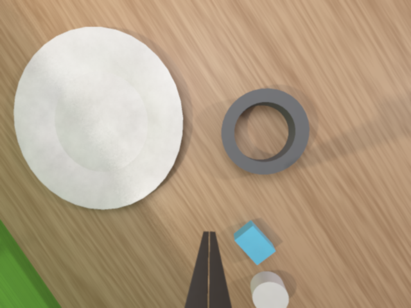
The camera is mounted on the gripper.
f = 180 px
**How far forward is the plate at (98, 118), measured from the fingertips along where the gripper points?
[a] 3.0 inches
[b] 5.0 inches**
[b] 5.0 inches

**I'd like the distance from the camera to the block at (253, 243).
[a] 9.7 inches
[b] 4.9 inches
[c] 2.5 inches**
[a] 9.7 inches

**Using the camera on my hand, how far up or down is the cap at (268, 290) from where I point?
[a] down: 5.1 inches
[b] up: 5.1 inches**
[a] down: 5.1 inches

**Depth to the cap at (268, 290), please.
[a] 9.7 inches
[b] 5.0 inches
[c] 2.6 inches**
[a] 9.7 inches

